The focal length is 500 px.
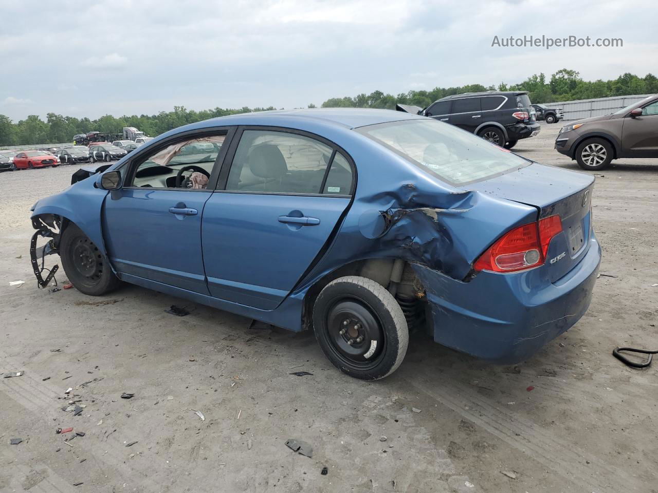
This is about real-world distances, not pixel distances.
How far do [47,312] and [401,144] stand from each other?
12.0 feet

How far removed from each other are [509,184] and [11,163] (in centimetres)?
3794

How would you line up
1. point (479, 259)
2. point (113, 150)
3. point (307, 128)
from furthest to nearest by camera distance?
point (113, 150) > point (307, 128) > point (479, 259)

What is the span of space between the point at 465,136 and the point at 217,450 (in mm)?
2812

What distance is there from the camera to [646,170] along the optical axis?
10773 millimetres

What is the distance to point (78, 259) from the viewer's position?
4.97 m

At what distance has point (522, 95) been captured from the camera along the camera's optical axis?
16.4m

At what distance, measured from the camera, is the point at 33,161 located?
3422 cm

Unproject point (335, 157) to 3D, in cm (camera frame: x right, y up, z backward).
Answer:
(4, 56, -314)

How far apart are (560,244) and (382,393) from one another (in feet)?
4.45

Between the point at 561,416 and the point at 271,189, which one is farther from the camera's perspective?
the point at 271,189

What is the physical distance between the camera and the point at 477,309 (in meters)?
2.63

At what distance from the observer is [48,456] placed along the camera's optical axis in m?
2.66

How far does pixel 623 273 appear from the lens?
476cm

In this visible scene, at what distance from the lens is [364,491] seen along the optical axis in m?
2.30

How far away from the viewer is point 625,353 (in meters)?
3.36

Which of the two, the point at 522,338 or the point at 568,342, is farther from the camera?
the point at 568,342

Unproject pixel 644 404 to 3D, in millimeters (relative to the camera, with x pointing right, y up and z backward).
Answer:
(1782, -894, -2820)

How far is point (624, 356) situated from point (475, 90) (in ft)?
272

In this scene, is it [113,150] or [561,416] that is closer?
[561,416]

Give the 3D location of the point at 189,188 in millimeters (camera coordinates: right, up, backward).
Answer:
(-1087, 452, -3908)

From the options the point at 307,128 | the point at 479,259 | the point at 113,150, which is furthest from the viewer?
the point at 113,150

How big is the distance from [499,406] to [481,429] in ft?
0.87
